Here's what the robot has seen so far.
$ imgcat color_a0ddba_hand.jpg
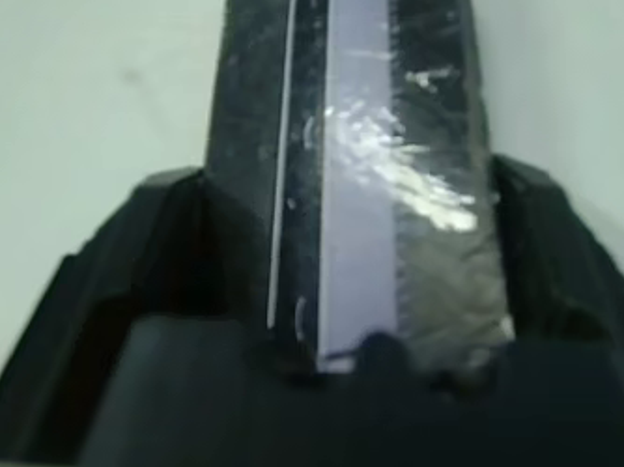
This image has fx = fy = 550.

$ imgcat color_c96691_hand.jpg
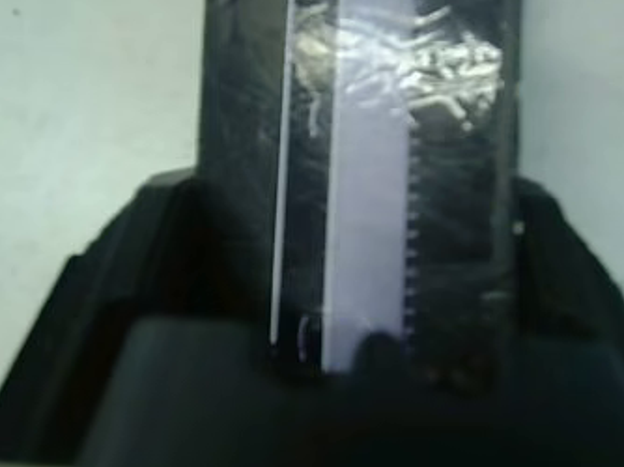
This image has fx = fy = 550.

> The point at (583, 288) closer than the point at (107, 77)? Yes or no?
yes
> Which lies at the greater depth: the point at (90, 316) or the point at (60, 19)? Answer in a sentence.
Between the point at (90, 316) and the point at (60, 19), the more distant from the lens is the point at (60, 19).
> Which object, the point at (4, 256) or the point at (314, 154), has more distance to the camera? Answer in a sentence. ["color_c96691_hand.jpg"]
Of the point at (4, 256) and the point at (314, 154), the camera is farther from the point at (4, 256).
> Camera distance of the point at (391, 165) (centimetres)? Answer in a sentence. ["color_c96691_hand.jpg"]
The distance from the camera to the point at (391, 165) is 8.6 centimeters.
